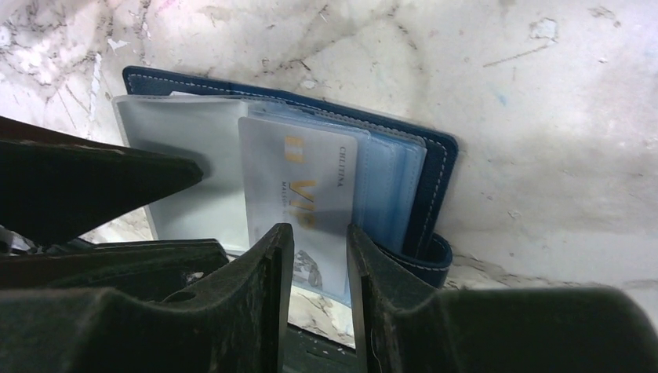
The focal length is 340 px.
7 cm — is the surface at [63, 222] closer than that to the camera?
a) Yes
b) No
b

What depth would a depth sensor at the camera report for the surface at [645, 197]?
a) 3 cm
b) 6 cm
c) 10 cm
c

How far does the surface at [645, 197] sit from the surface at [318, 298]?
a) 15 cm
b) 26 cm
a

